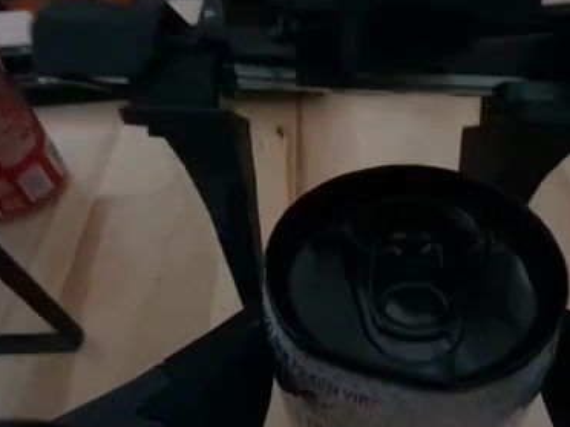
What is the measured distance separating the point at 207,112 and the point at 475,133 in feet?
0.31

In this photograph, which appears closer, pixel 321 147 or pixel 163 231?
pixel 163 231

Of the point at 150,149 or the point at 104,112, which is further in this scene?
the point at 104,112

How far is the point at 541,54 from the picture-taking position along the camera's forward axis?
146mm

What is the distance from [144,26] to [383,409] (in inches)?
4.28

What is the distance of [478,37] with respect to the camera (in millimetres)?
147

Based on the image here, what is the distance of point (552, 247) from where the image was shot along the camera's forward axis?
8.4 cm

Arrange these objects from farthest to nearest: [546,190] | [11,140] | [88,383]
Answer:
[11,140], [546,190], [88,383]

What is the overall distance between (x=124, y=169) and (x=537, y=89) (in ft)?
1.00

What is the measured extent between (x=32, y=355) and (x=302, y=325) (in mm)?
246

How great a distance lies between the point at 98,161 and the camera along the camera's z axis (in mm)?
391

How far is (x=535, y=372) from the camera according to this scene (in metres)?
0.07

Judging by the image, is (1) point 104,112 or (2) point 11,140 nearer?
(2) point 11,140

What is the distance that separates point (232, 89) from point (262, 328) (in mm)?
84

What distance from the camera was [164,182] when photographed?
0.36 metres

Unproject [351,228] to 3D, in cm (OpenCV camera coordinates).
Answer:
(1.3, 0.3, 9.6)

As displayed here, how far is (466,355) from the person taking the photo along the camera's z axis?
7.5 cm

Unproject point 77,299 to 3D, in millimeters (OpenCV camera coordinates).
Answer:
(-118, 50, 303)

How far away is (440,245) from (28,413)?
0.804 ft

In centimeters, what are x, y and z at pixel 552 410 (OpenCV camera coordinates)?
(5.1, 3.8, 8.6)

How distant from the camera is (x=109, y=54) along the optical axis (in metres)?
0.13

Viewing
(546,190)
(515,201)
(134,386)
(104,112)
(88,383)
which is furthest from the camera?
(104,112)

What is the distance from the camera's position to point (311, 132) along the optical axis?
0.38 m
